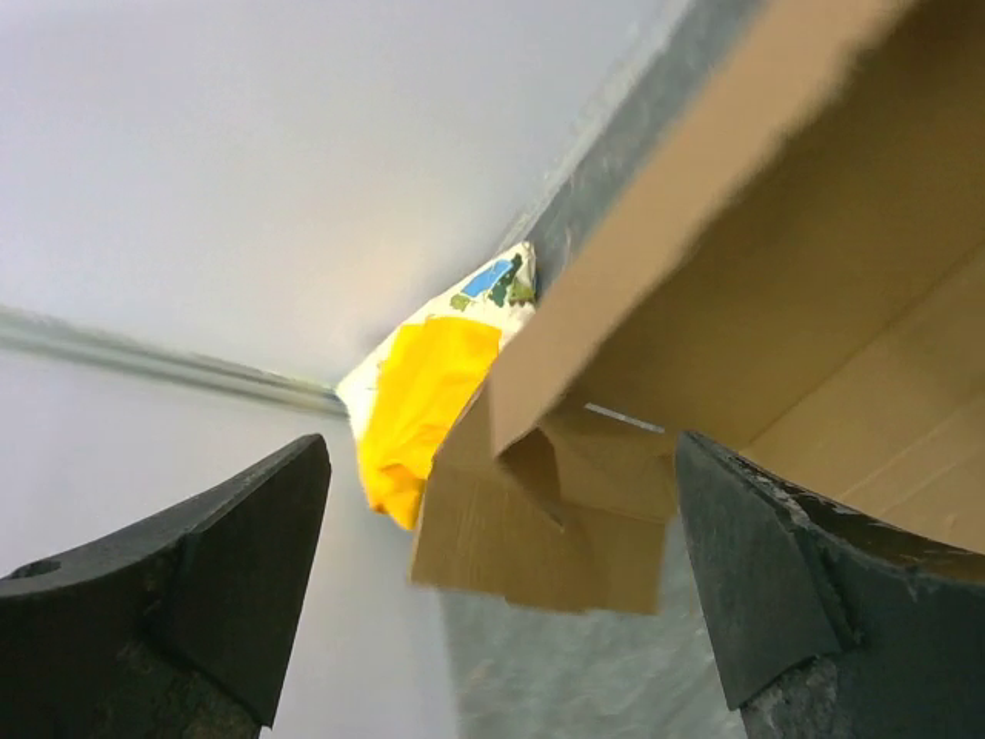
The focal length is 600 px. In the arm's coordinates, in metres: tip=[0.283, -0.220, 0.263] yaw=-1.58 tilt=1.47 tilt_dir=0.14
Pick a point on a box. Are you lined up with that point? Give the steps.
Box: at (774, 299)
Spot straight below the gripper: (934, 558)
Gap right in the picture ~ 0.007 m (measured parallel to the ground, though from here the point appears left of the landing spot)
Gap up in the picture ~ 0.100 m
Picture right, in the arm's axes = (cos(yaw), sin(yaw)) = (cos(-1.58), sin(-1.58)) = (-0.009, -1.000)
Picture up, in the arm's axes = (-sin(yaw), cos(yaw)) = (1.000, -0.009)
Move = gap right * picture right + gap up * picture up = 0.007 * (-0.009, -1.000) + 0.100 * (1.000, -0.009) = (0.100, -0.008) m
Target = tip + move = (0.283, -0.220) + (0.100, -0.008) = (0.383, -0.228) m
Length of the move = sqrt(0.100**2 + (-0.008)**2) = 0.100 m
Lined up (within 0.02 m)? 0.100 >= 0.02, so no
